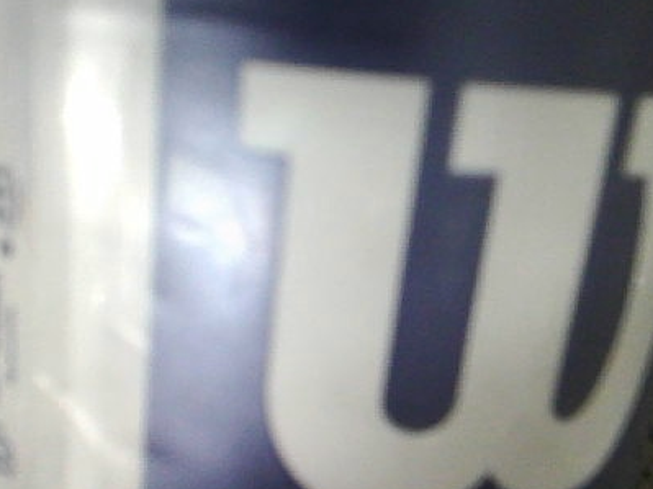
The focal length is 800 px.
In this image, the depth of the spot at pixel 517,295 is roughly 5.6 cm.
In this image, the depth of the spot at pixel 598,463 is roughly 6.5 cm.
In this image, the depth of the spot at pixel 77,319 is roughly 5.5 cm.
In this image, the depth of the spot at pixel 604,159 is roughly 5.6 cm.
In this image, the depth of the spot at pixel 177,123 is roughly 5.1 cm.
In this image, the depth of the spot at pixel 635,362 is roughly 6.4 cm.
